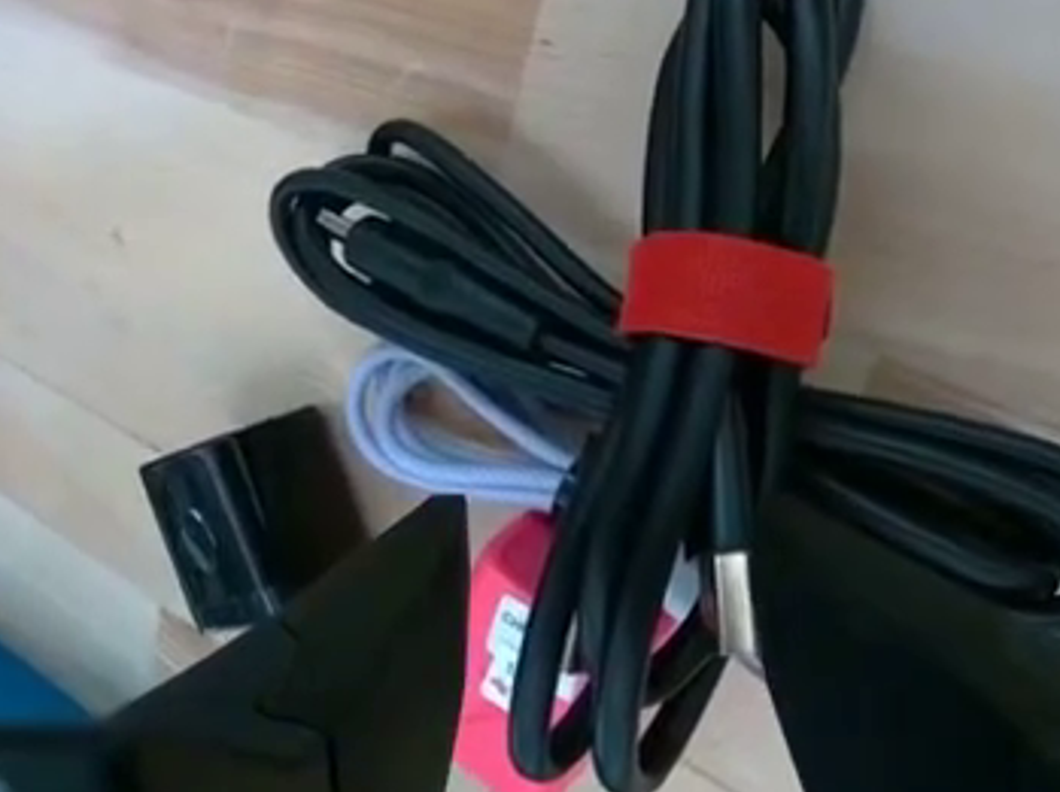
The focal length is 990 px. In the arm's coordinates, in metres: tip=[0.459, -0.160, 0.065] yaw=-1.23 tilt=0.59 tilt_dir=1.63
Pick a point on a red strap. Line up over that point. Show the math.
Red strap: pixel (724, 295)
Spot straight below the gripper: (669, 508)
Offset right in the image ≈ 0.004 m
Offset up in the image ≈ 0.025 m
Image right, in the arm's axes = (cos(yaw), sin(yaw)) = (cos(-1.23), sin(-1.23)) = (0.334, -0.942)
Image up, in the arm's axes = (-sin(yaw), cos(yaw)) = (0.942, 0.334)
Move = offset right × image right + offset up × image up = 0.004 × (0.334, -0.942) + 0.025 × (0.942, 0.334) = (0.025, 0.005) m
Target = tip + move = (0.459, -0.160) + (0.025, 0.005) = (0.484, -0.155) m
Distance to move = √(0.025² + 0.005²) = 0.025 m
Lined up before the move (within 0.02 m)? 0.025 ≥ 0.02, so no
